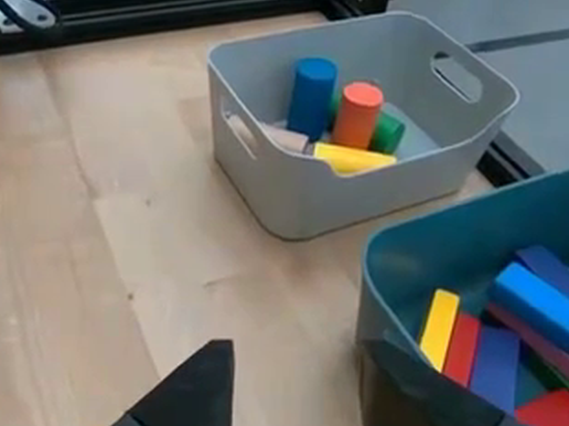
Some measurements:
Input: The surface at 189,112 — depth?
Output: Depth: 503 mm.
Input: Do you think the surface at 141,353 or the surface at 322,127 is closer to the camera?
Output: The nearer one is the surface at 141,353.
Input: which is deeper the surface at 286,17 or the surface at 19,150
Output: The surface at 286,17 is deeper.
Input: I want to know how far the surface at 68,81 is from the surface at 286,17.
Output: Approximately 248 mm.
Input: Depth reading at the surface at 68,81?
Output: The depth is 513 mm.
